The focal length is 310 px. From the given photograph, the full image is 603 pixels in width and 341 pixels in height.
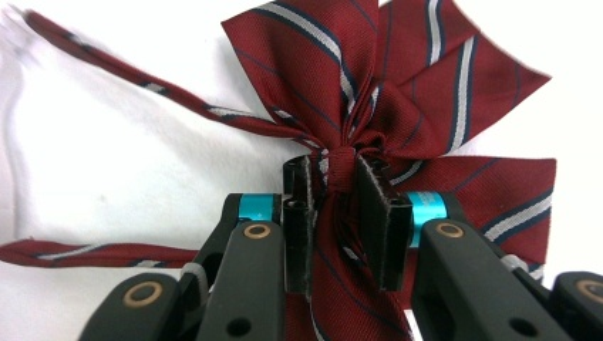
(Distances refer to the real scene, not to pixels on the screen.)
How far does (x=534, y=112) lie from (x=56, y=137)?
206 millimetres

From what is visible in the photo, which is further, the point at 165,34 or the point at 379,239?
the point at 165,34

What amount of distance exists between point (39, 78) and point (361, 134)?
13.2 cm

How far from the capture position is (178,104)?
11.4cm

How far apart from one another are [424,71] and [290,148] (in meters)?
0.057

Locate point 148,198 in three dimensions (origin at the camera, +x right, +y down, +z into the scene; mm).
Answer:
(-64, 12, 129)

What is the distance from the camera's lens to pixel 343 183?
0.095m

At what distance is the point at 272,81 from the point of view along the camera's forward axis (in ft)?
0.324

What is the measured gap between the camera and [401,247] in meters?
0.075

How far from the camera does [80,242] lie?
0.122 meters

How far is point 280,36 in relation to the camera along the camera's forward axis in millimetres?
95

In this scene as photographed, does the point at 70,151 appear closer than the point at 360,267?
No

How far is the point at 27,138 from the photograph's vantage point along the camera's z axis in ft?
0.411

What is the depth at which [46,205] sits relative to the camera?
0.127 meters

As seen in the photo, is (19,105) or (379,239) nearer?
(379,239)

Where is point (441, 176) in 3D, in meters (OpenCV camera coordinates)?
(0.051, 0.003, 0.113)

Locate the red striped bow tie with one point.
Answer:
(370,85)

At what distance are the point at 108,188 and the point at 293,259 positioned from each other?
0.310ft
